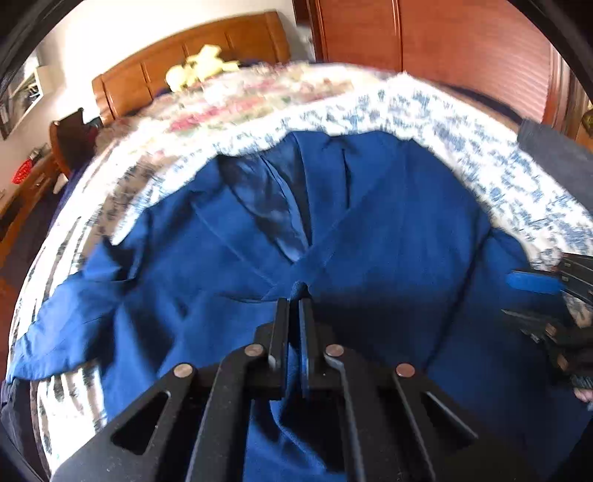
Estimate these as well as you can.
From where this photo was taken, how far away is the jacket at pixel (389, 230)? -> Estimated at 8.0 inches.
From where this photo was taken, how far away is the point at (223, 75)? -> Estimated at 40.0 inches.
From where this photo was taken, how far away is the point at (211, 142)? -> Estimated at 17.7 inches.
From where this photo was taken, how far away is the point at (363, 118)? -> Estimated at 15.9 inches.
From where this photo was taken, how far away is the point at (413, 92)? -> Estimated at 17.3 inches.
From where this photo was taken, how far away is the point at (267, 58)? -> Estimated at 47.9 inches.
